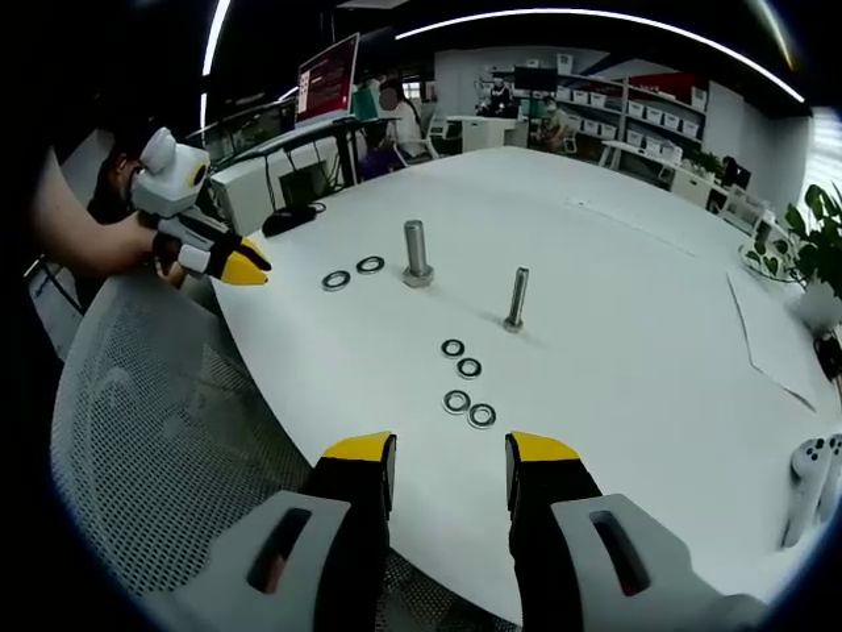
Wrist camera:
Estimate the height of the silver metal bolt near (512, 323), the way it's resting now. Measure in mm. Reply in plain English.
It's 58 mm tall.

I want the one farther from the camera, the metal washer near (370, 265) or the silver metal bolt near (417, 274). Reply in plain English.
The metal washer is further.

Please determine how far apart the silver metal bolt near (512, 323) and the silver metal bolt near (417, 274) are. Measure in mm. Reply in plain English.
Looks like 111 mm.

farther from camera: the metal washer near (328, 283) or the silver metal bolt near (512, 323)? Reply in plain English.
The metal washer, by depth.

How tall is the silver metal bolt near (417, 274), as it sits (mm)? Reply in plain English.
Its top is 67 mm up.

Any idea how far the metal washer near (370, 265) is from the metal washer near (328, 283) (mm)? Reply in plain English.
I'd say 58 mm.

